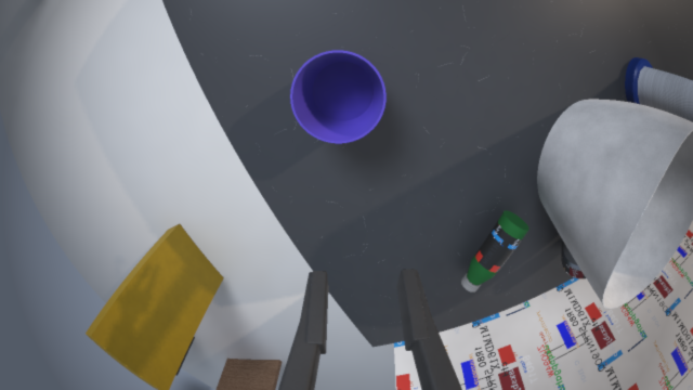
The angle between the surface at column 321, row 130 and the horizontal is 86°.
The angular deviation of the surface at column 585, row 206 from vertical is 4°.
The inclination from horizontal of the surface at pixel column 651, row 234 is 87°.
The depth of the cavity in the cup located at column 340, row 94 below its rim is 56 mm.
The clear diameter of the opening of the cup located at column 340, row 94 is 73 mm.
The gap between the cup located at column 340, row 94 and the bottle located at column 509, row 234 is 205 mm.
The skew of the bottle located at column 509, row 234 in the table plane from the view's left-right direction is 73°.
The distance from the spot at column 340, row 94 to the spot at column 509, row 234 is 256 mm.
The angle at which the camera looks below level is 61°.
